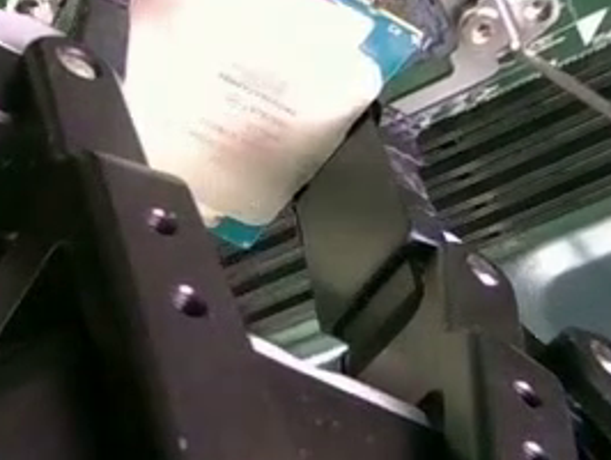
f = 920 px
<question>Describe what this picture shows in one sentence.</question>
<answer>A black gripper holds a CPU-like chip with a shiny metal lid and blue-green edges above a green circuit board with rows of dark slots.</answer>
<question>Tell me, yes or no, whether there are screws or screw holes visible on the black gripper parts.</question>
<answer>Yes, several are visible.</answer>
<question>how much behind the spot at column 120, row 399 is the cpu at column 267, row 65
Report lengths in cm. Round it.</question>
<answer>roughly 7 cm</answer>
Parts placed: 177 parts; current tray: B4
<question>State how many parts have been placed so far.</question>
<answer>177 parts</answer>
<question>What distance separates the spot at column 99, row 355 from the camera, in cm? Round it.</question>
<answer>roughly 7 cm</answer>
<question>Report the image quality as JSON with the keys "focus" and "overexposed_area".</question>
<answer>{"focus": "somewhat blurry", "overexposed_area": "the pale face of the held part"}</answer>
